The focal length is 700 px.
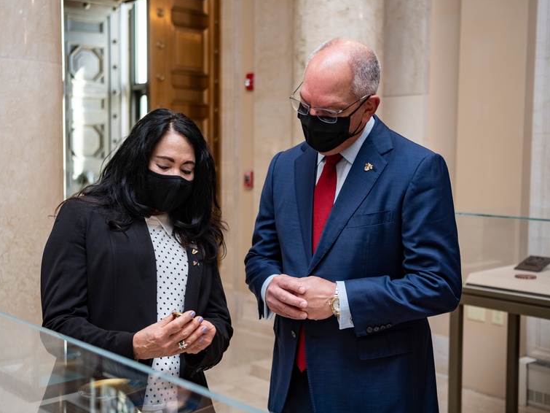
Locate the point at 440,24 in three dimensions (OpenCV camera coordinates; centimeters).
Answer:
(122, -134, 517)

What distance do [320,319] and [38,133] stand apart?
2.16m

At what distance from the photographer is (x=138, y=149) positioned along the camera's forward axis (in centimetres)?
219

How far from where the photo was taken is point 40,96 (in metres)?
3.58

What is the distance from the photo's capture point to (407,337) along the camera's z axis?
7.05 ft

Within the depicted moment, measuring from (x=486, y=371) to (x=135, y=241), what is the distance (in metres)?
3.56

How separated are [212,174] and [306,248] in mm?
425

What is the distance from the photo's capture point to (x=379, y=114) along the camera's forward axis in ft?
17.5

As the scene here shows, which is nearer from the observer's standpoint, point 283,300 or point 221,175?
point 283,300

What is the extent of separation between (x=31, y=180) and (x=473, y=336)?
10.6 feet

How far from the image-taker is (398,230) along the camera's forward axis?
6.89 feet

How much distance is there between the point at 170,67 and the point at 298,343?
5534mm

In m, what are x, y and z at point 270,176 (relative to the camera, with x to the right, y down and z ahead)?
(-0.02, -0.10, 2.41)

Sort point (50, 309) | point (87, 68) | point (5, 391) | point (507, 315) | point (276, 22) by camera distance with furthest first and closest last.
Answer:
point (87, 68) > point (276, 22) > point (507, 315) > point (50, 309) > point (5, 391)

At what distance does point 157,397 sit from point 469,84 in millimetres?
4122

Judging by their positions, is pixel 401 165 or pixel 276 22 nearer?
pixel 401 165

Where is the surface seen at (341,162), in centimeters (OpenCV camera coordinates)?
(21, -14, 223)

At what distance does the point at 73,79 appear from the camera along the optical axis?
7.96 metres

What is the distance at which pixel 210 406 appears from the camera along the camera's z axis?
129 centimetres

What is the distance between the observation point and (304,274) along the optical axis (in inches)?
86.0

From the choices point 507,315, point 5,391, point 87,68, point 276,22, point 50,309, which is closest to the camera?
point 5,391

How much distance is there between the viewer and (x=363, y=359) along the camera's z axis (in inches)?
82.4
